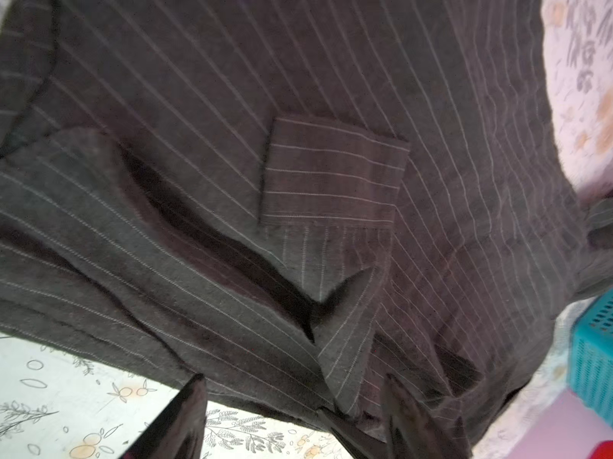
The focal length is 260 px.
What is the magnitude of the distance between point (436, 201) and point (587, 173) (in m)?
0.249

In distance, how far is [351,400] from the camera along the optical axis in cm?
17.5

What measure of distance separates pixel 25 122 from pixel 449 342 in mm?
362

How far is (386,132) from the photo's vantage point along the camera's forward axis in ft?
0.523

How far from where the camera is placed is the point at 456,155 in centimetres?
18.5

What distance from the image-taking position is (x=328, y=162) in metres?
0.141

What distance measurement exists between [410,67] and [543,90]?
0.161 meters

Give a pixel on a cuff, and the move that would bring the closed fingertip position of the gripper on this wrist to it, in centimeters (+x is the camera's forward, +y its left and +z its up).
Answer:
(331, 175), offset (5.4, -1.8, 8.3)

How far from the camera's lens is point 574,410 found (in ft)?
2.006

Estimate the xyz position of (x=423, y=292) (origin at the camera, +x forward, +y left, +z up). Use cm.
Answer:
(24.1, -10.7, -5.5)

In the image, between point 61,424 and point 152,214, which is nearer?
point 152,214

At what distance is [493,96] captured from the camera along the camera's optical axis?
20.4 cm

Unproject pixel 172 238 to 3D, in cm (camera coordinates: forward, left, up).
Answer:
(12.2, 6.5, -0.4)

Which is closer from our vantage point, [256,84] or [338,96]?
[256,84]

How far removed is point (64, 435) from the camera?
0.141 meters

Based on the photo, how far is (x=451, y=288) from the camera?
0.259 metres

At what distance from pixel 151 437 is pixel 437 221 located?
21.7 centimetres
